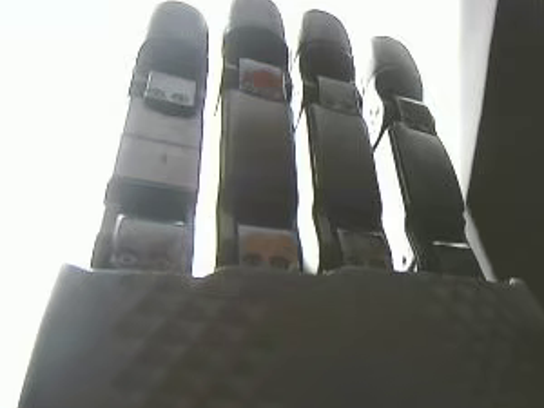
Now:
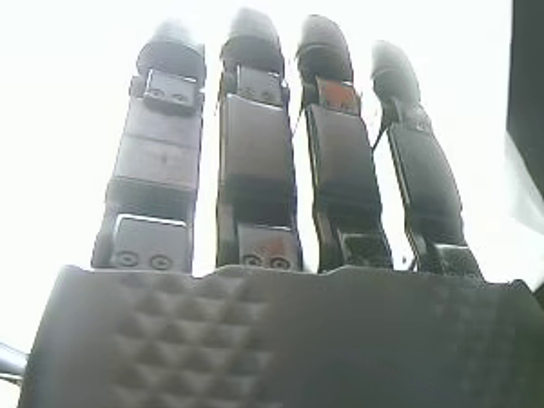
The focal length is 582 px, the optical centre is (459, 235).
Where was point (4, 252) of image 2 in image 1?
out of view
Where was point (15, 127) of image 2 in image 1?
out of view
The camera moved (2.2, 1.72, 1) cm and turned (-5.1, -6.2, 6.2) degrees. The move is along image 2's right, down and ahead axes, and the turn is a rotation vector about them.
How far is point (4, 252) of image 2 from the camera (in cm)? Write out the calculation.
Match in image 1: out of view, so can't triangulate
Depth ≈ 35.5 cm
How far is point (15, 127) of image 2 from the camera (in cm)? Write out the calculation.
Match in image 1: out of view, so can't triangulate
Depth ≈ 34.0 cm
